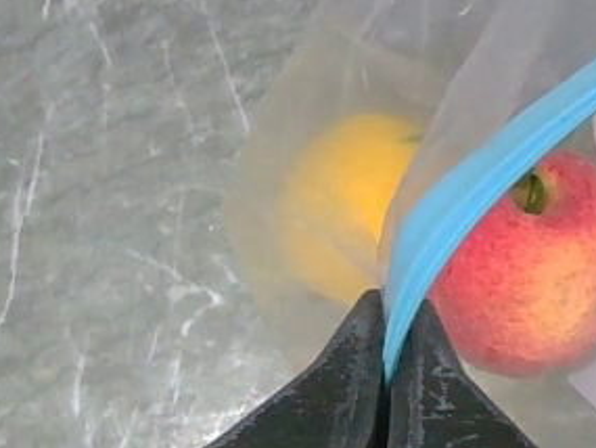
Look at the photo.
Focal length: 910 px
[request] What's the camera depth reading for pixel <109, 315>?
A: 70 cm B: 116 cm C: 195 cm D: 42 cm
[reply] D: 42 cm
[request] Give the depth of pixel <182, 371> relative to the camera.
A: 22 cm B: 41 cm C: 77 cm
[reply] B: 41 cm
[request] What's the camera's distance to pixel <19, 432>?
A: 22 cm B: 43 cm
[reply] B: 43 cm
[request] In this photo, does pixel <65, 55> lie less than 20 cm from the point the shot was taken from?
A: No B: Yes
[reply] A: No
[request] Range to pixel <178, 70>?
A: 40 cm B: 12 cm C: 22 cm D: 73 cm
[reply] A: 40 cm
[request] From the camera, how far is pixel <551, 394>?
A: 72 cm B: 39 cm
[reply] B: 39 cm
